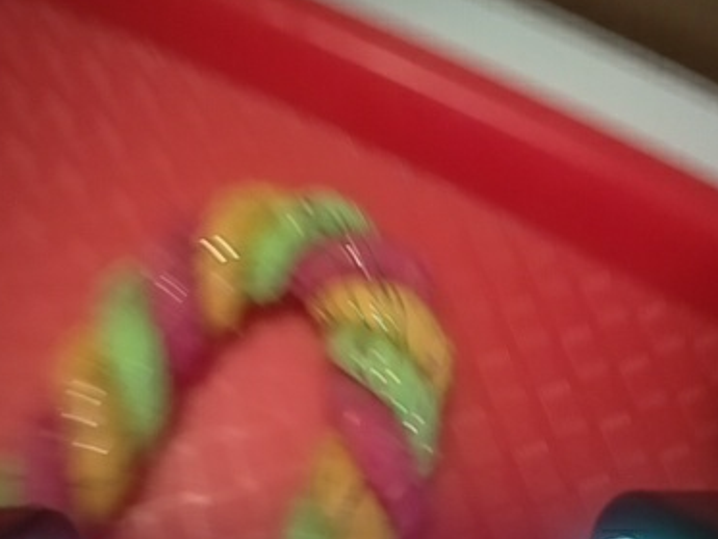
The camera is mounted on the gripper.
Q: Compute the depth of the surface at 505,164 in camera coordinates. [centimetres] Leave out the unit.
A: 11.9
Q: How far is the surface at 401,139 to the surface at 526,170 (centimetres)? Leave out the unit.
A: 2.4
Q: i need the depth for the surface at 218,66
[centimetres] Leave out the unit.
A: 12.6
Q: the depth at the surface at 195,459 (centimetres)? Leave out the unit.
A: 9.6
Q: Say the depth of the surface at 526,170. [centimetres] Leave out the unit.
A: 11.8
